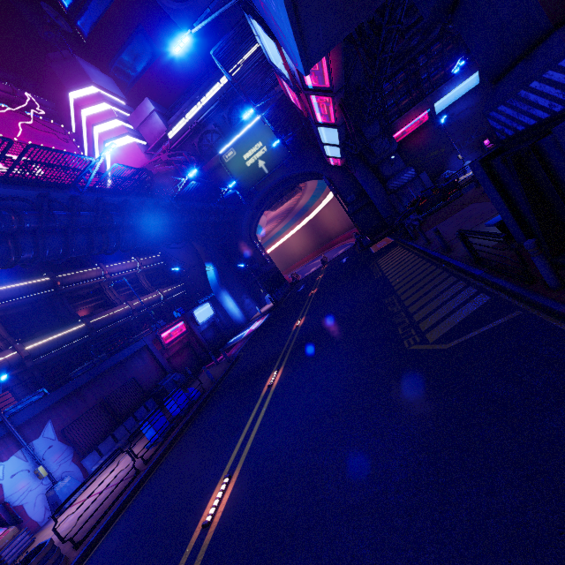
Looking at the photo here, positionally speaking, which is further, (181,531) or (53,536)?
(53,536)

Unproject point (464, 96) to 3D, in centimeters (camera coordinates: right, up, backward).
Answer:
(1863, 1899, -2888)

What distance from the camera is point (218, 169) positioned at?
35062mm

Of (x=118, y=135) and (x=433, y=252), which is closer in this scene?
(x=433, y=252)

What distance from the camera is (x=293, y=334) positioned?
615 inches

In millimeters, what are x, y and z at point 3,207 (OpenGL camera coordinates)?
(-12039, 3214, -12172)

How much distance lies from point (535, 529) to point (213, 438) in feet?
29.4

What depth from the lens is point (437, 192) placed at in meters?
22.1

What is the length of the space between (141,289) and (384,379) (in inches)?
1267

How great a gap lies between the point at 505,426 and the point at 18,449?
715 inches

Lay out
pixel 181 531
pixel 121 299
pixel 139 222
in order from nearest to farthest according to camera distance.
pixel 181 531 → pixel 139 222 → pixel 121 299

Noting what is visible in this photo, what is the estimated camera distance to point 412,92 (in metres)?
29.0

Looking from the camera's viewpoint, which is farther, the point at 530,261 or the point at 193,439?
the point at 193,439

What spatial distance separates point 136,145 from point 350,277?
34.4 metres

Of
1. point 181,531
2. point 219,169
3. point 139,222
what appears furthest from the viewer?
point 219,169

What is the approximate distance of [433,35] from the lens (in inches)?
897

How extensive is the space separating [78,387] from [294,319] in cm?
1321

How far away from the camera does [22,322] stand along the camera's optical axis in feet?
69.2

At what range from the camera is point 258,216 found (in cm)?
3981

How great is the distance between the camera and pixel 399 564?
10.7 feet

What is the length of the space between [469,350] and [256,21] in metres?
11.3

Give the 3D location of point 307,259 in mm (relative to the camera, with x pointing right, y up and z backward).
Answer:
(6184, 5750, -69438)

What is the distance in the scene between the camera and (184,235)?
24.6m
